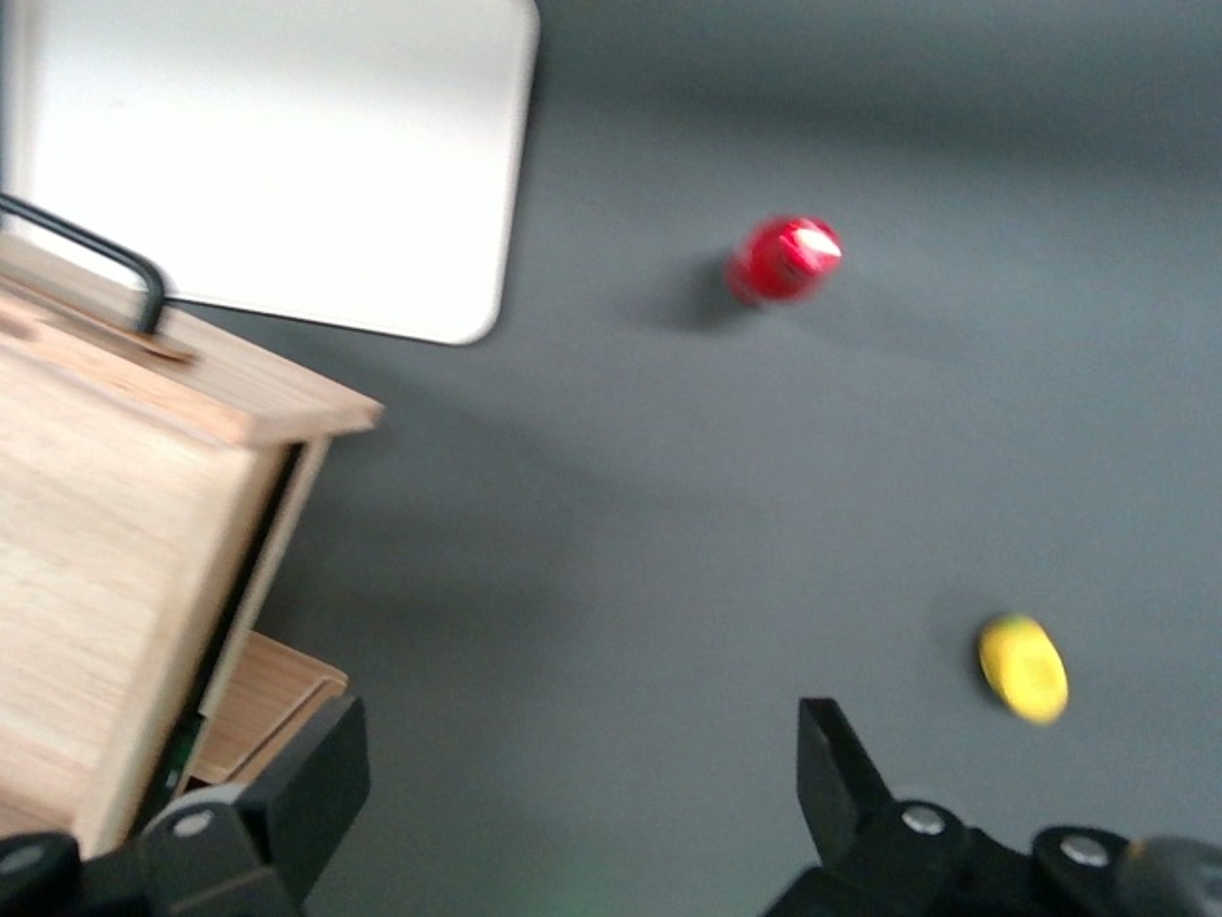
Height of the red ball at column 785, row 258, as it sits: 16.7 centimetres
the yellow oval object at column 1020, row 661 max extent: 8.7 centimetres
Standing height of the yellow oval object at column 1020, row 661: 3.8 centimetres
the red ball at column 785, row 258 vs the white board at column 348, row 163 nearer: the red ball
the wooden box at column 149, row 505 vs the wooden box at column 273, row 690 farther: the wooden box at column 273, row 690
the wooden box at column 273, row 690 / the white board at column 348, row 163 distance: 41.0 centimetres
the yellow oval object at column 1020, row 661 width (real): 5.7 centimetres
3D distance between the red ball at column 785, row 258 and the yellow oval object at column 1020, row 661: 39.2 centimetres
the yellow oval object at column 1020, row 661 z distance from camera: 58.1 centimetres
